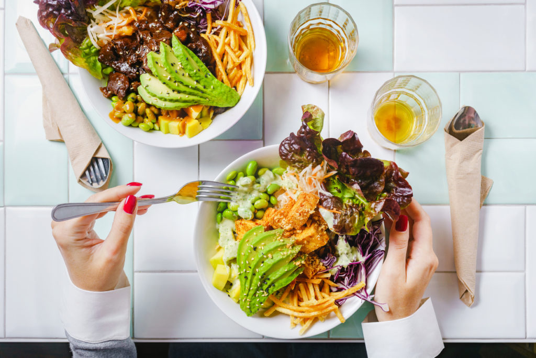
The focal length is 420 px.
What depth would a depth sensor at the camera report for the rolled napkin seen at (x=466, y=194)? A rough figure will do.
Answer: The rolled napkin seen at (x=466, y=194) appears at a camera distance of 49 cm.
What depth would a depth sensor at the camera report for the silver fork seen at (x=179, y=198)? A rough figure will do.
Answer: The silver fork seen at (x=179, y=198) appears at a camera distance of 44 cm.
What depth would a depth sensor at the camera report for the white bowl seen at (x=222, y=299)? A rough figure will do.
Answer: The white bowl seen at (x=222, y=299) appears at a camera distance of 44 cm.
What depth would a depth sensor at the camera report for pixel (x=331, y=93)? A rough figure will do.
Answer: Pixel (x=331, y=93) appears at a camera distance of 50 cm.
